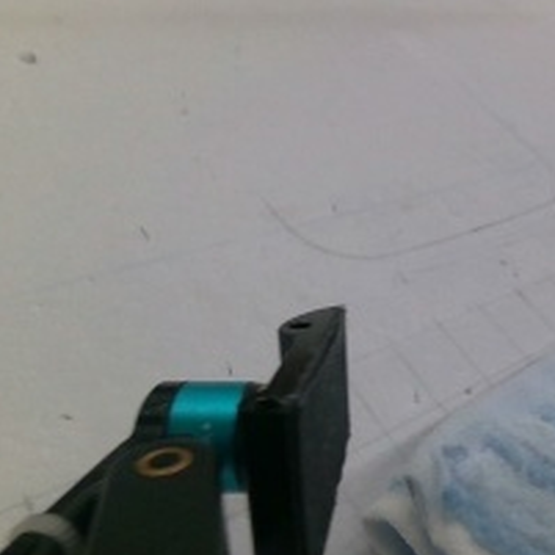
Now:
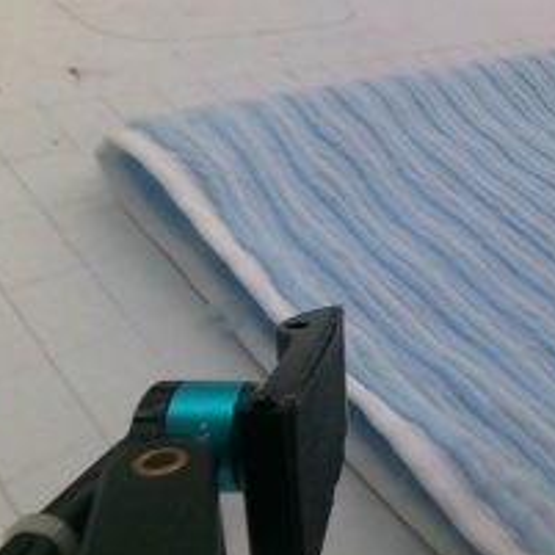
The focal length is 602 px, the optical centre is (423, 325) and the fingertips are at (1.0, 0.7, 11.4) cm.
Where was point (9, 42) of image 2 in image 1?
[229, 281]
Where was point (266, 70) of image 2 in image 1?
[497, 293]
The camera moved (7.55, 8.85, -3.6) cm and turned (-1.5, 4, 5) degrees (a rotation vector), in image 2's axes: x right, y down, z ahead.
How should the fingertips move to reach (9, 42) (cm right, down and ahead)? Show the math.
Same point in image 1: (229, 281)
Lens distortion: small
With the camera's turn undone = (229, 281) rotated by (1.5, -4, -5) degrees = (177, 283)
Parallax in y = 283 − 42 = 241 px
Pixels from centre = 283 − 325 = -42 px
Depth = (focal length × move down − pixels from centre × move ahead) / parallax = (602 × 8.85 − (-42) × (-3.6)) / 241 = (5327.7 − 151.2) / 241 = 5176.5 / 241 = 21.5 cm
Right of the camera ≈ -15.0 cm
Down from the camera ≈ -10.2 cm
Offset = (right, down, depth) − fingertips = (-15.0, -10.2, 21.5) − (1.0, 0.7, 11.4) = (-16.0, -10.9, 10.1) cm
Between the fingers? no
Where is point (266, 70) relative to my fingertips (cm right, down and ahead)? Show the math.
Same point in image 1: (497, 293)
Lens distortion: small
With the camera's turn undone = (497, 293) rotated by (1.5, -4, -5) degrees = (451, 273)
Parallax in y = 273 − 70 = 203 px
Pixels from centre = 273 − 325 = -52 px
Depth = (focal length × move down − pixels from centre × move ahead) / parallax = (602 × 8.85 − (-52) × (-3.6)) / 203 = (5327.7 − 187.2) / 203 = 5140.5 / 203 = 25.3 cm
Right of the camera = (x − centre x) × depth / focal length = (266 − 423) × 25.3 / 602 = -6.6 cm
Down from the camera = (y − centre y) × depth / focal length = (70 − 325) × 25.3 / 602 = -10.7 cm
Offset = (right, down, depth) − fingertips = (-6.6, -10.7, 25.3) − (1.0, 0.7, 11.4) = (-7.6, -11.4, 13.9) cm
Between the fingers? no
